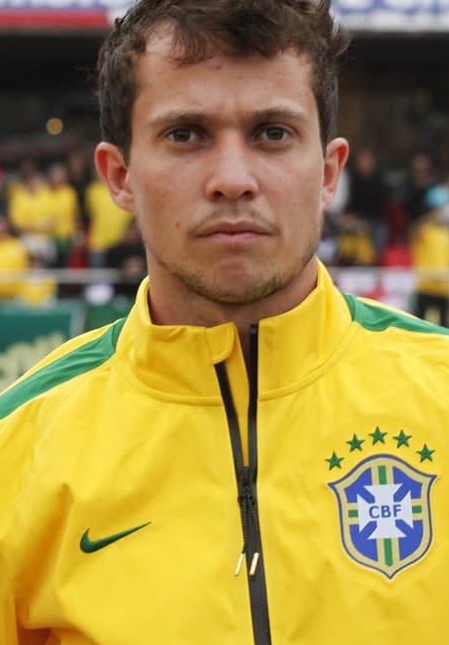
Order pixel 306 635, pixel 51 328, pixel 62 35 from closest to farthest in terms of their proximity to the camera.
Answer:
pixel 306 635, pixel 51 328, pixel 62 35

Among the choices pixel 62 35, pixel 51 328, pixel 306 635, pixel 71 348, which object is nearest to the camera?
pixel 306 635

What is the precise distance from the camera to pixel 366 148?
21847 mm

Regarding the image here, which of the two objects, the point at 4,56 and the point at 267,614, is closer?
the point at 267,614

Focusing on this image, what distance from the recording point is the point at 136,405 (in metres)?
2.88

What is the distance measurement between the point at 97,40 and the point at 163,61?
17641 millimetres

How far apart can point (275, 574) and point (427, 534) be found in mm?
319

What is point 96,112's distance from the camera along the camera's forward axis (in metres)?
3.41

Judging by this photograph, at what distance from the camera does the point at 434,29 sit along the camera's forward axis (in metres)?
19.6

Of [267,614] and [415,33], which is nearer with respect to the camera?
[267,614]

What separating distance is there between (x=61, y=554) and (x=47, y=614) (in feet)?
0.42

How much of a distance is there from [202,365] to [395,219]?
47.4 feet

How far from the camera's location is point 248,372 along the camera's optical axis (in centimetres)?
284

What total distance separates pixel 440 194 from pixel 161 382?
14.4 meters

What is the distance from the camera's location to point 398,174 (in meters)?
21.6

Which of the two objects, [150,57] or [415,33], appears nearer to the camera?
[150,57]

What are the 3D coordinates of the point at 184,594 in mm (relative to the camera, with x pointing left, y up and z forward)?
(81, -549, 2685)

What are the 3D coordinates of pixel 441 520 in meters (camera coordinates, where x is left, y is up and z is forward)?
(-0.44, -0.40, 2.70)

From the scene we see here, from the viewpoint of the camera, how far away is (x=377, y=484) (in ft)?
9.08

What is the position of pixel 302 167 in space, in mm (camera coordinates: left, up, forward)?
(-165, 325, 2790)

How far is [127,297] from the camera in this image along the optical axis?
40.7 feet

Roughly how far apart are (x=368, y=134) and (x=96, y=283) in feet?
34.6

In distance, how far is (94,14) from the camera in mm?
19086
